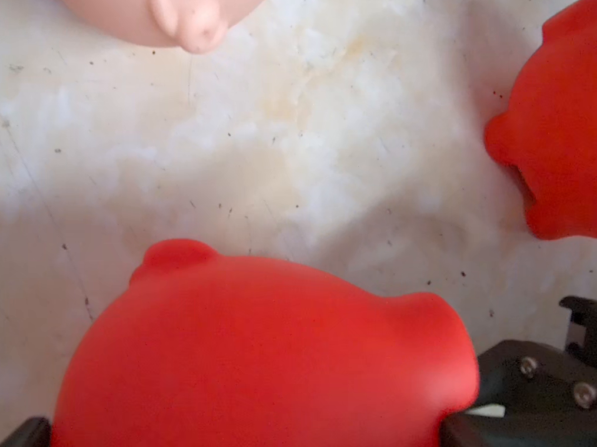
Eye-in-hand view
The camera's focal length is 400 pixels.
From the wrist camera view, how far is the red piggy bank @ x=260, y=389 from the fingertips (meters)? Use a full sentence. The red piggy bank @ x=260, y=389 sits 0.026 meters from the gripper's fingertips.
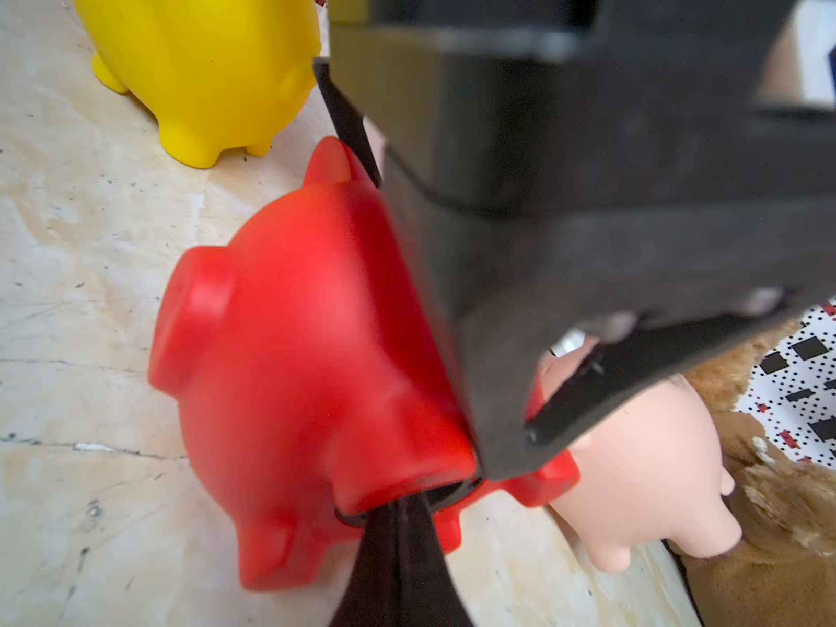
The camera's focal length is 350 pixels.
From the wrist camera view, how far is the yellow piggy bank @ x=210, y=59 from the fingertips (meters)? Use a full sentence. The yellow piggy bank @ x=210, y=59 sits 0.183 meters from the gripper's fingertips.
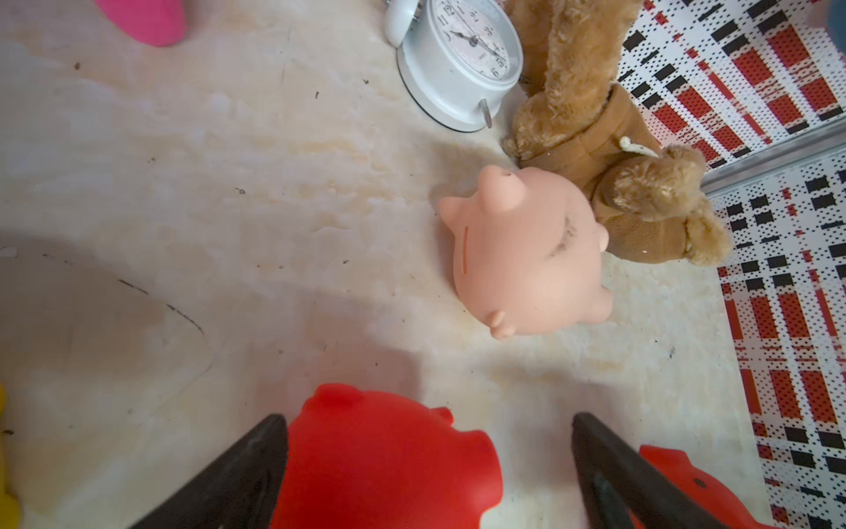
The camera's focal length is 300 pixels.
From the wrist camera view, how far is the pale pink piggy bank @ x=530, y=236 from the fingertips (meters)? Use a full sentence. The pale pink piggy bank @ x=530, y=236 sits 0.125 meters from the gripper's fingertips.
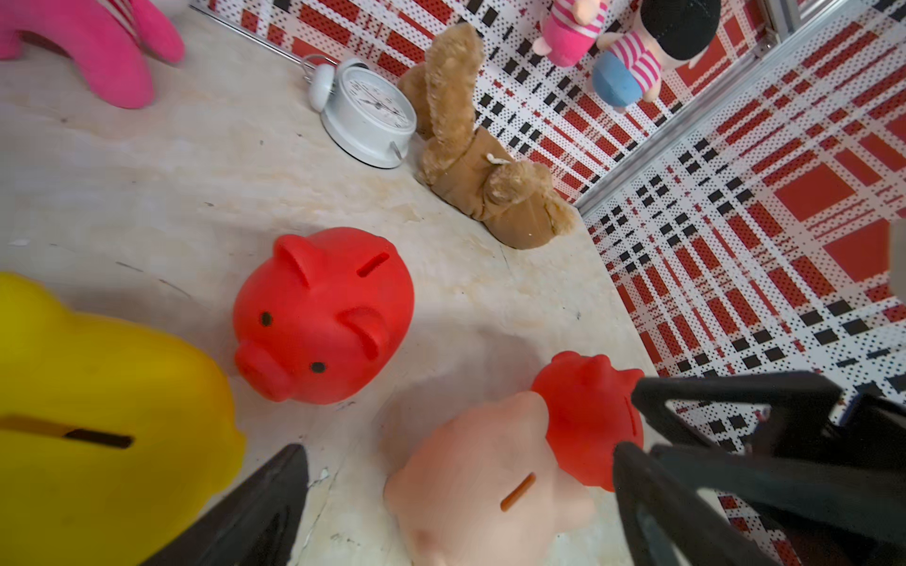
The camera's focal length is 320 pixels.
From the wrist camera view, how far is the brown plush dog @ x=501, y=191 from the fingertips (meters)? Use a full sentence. The brown plush dog @ x=501, y=191 sits 0.333 meters from the gripper's fingertips.
